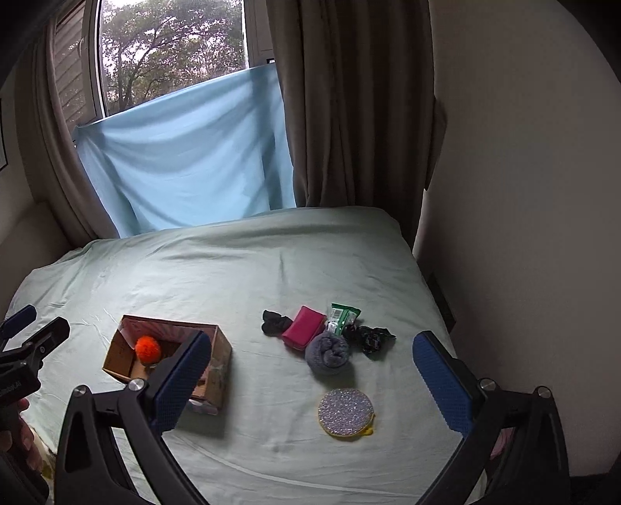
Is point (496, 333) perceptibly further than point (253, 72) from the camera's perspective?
No

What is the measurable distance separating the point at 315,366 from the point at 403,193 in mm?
755

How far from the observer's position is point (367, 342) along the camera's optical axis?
1.576 feet

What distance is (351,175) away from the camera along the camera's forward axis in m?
0.852

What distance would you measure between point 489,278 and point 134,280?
114.9 centimetres

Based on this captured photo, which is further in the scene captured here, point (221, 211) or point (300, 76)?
point (221, 211)

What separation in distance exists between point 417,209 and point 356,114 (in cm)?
44.7

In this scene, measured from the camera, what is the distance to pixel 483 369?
0.516 m

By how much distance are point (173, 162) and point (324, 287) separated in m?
0.900

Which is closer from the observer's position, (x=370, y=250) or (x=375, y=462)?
(x=375, y=462)

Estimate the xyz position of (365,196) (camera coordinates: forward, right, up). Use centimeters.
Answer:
(91.8, 22.0, 27.2)

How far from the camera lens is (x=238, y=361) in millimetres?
491

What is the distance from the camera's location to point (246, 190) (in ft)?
3.488

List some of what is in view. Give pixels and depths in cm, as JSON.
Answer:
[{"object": "grey sock roll", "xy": [328, 351], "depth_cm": 43.4}]

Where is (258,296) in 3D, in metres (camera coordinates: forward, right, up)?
(0.627, -0.139, -0.086)

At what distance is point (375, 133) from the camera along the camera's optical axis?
2.481 feet

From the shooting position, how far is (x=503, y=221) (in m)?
0.441

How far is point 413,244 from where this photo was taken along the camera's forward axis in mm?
1021
